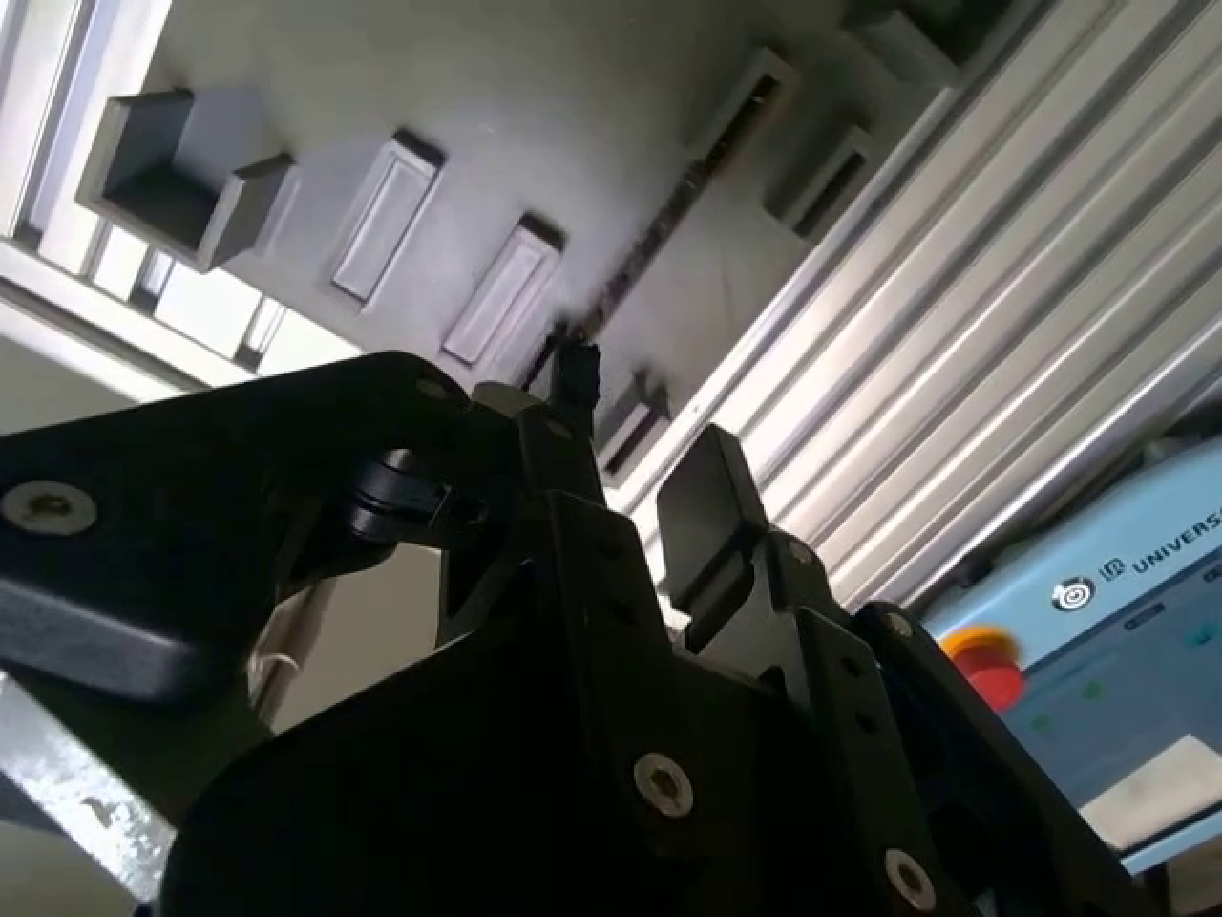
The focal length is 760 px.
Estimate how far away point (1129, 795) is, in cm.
37.7
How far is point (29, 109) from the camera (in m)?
0.240
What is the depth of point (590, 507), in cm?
9.6
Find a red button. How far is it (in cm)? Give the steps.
Pixel: (986, 663)
Edges: (973, 646), (1019, 700)
Span in pixels = √((1019 − 973)² + (700 − 646)²) = 71 px
Actual span ≈ 2.8 cm
Depth = focal length × actual span ÷ span in pixels = 760 × 2.8 ÷ 71 = 30.0 cm
